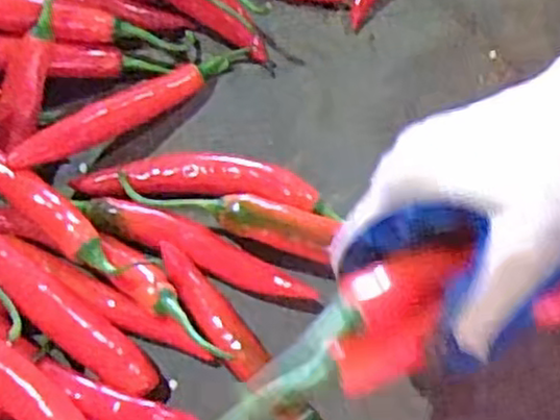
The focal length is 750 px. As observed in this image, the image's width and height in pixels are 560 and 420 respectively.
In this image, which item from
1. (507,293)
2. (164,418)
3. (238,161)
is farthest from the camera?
(238,161)

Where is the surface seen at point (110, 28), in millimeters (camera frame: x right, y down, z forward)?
(-87, -93, 392)

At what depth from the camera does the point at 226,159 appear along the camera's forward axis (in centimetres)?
38.0

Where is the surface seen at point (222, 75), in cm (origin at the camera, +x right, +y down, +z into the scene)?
(-3.1, -7.3, 40.9)

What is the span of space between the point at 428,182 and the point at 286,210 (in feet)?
0.37

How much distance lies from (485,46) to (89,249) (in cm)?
23.7

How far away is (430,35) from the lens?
41.5 cm

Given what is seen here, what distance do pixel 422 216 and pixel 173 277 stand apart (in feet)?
0.47

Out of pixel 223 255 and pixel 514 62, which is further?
pixel 514 62

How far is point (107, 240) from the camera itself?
367mm

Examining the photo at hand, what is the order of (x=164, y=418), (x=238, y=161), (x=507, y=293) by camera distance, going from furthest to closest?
(x=238, y=161), (x=164, y=418), (x=507, y=293)

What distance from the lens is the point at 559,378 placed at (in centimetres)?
34.8

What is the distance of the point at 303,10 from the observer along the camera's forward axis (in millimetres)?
420

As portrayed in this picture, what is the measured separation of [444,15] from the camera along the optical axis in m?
0.42

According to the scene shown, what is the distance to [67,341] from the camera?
347mm

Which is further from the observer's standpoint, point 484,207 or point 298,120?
point 298,120

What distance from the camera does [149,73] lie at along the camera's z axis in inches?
16.23

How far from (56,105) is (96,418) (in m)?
0.17

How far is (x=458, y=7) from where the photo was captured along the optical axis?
1.375 feet

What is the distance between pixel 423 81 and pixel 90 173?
0.18 metres

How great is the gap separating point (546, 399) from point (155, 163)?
0.22 m

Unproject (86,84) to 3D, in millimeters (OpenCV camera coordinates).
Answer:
(-103, -67, 406)
